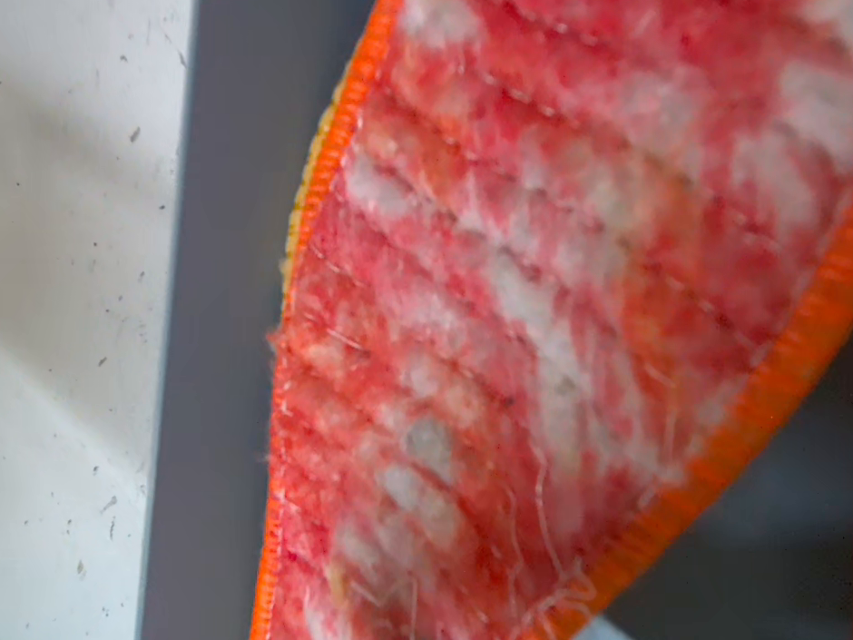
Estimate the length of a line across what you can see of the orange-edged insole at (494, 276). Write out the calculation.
True size: about 7.8 cm
Endpoints: (305, 185), (785, 416)
Size in the image = sqrt((785 - 305)^2 + (416 - 185)^2) = 533 px
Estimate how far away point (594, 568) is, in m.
0.085
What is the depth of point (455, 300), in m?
0.093
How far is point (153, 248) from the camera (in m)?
0.168
